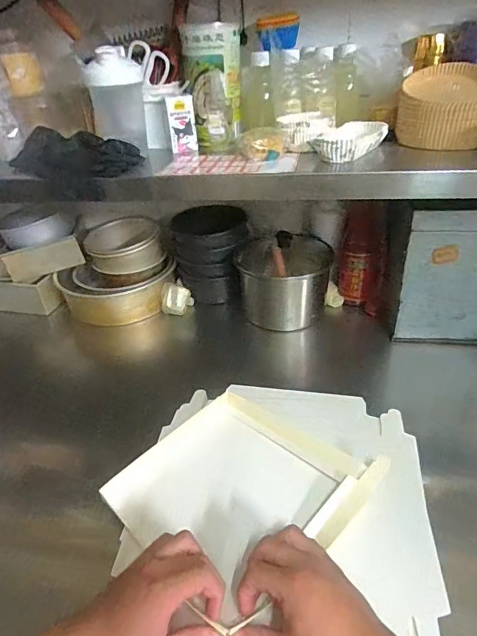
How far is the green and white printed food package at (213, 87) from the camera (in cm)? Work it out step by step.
Edges: (208, 23), (218, 151)
True size: about 22.3 cm
Size in pixels = sqrt((218 - 208)^2 + (151 - 23)^2) = 128 px
Focal length: about 430 px
Depth = focal length * true size / size in pixels = 430 * 22.3 / 128 = 74.9 cm
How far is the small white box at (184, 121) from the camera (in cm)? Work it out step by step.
Edges: (178, 95), (186, 155)
True size: about 10.7 cm
Size in pixels = sqrt((186 - 178)^2 + (155 - 95)^2) = 61 px
Depth = focal length * true size / size in pixels = 430 * 10.7 / 61 = 75.4 cm
